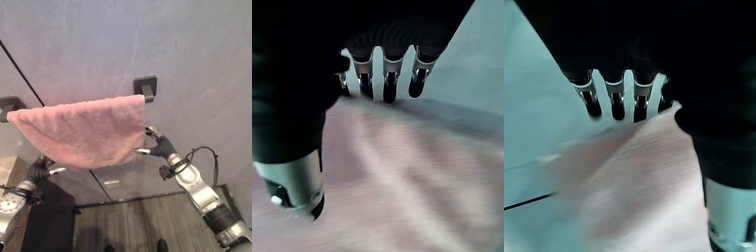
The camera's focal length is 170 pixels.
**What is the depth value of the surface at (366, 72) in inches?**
6.3 inches.

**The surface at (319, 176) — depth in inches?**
3.2 inches.

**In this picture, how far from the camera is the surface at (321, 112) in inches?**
2.5 inches.

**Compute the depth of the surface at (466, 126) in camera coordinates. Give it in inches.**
6.9 inches.

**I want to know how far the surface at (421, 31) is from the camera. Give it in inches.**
3.1 inches.

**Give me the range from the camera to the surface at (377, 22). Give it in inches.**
2.8 inches.

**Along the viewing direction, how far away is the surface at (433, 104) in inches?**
6.9 inches.

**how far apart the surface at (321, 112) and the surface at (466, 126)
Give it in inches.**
6.3 inches.

